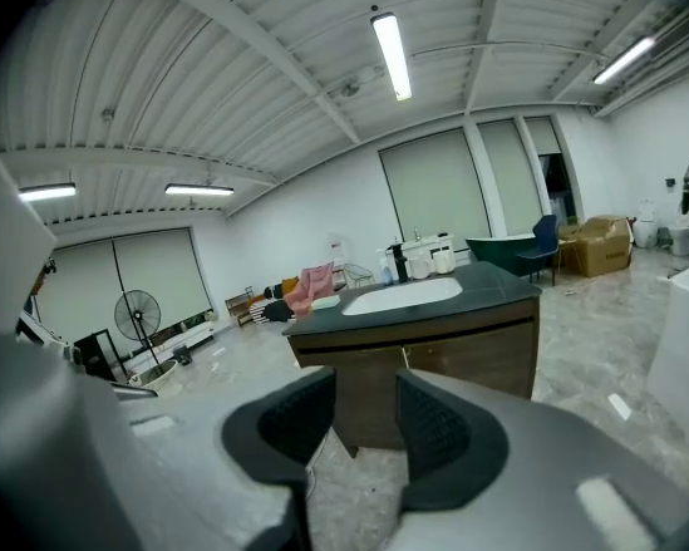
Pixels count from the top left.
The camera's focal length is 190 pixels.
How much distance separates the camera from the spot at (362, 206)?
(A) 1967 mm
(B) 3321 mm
B
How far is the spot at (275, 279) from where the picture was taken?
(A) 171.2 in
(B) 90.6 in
A
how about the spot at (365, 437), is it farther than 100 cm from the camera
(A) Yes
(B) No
B
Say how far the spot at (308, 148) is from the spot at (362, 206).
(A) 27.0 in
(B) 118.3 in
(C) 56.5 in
C
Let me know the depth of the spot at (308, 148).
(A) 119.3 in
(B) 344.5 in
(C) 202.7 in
A
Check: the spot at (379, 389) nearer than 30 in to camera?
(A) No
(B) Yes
B
